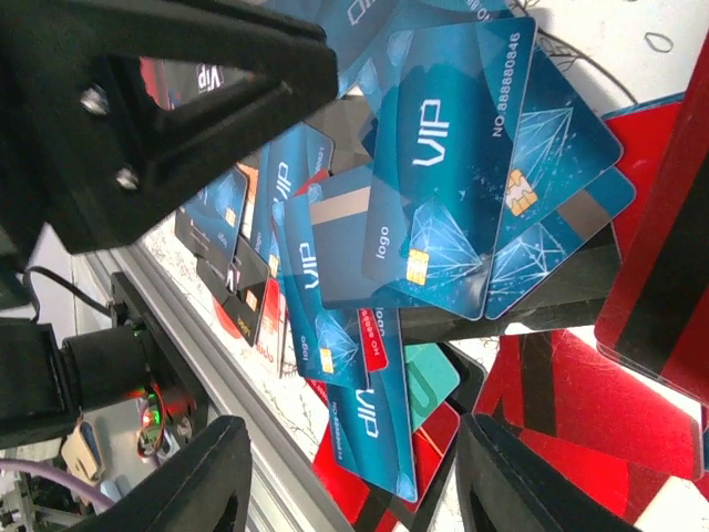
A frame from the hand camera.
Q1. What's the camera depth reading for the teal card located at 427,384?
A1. 0.174 m

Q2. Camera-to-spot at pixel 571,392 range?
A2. 0.132 m

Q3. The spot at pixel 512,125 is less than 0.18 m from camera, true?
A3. yes

